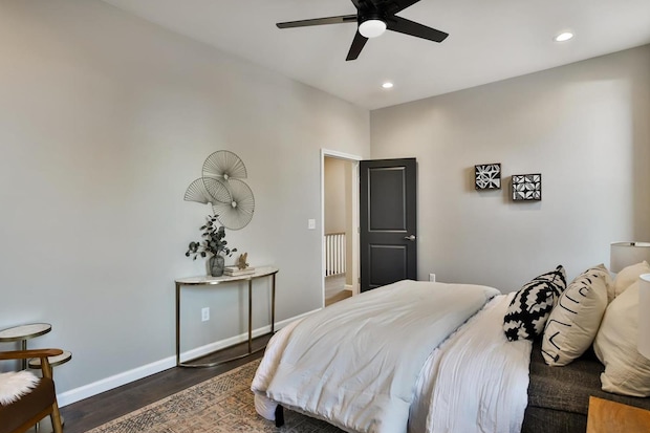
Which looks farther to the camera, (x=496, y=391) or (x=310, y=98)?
(x=310, y=98)

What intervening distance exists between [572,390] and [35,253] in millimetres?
2998

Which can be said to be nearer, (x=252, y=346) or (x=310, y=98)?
(x=252, y=346)

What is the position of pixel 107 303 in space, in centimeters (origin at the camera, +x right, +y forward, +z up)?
(-159, 260, -64)

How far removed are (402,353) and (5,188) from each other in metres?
2.49

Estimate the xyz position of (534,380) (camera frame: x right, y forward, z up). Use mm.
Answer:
(867, 1458, -678)

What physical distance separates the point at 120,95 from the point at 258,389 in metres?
2.33

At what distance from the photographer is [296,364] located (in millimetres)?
1902

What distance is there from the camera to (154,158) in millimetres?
2870

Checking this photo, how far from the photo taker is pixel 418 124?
4.85m

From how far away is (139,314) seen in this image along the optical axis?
278 cm

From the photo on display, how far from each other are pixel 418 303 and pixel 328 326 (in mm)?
710

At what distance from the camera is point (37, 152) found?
227cm

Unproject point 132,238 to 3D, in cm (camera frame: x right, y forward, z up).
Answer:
(-149, 273, -17)

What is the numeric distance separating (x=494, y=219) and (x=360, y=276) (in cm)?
200

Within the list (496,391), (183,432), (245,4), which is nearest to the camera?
(496,391)

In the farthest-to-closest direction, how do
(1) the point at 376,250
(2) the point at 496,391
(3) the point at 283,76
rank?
(1) the point at 376,250 > (3) the point at 283,76 > (2) the point at 496,391

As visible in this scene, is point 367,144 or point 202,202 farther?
point 367,144

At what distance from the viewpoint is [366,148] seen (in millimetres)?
5277

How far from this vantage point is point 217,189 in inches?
130

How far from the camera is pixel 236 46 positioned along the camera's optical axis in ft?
10.9

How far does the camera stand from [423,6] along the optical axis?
2.64 m

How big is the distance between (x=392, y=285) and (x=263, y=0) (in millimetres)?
2441
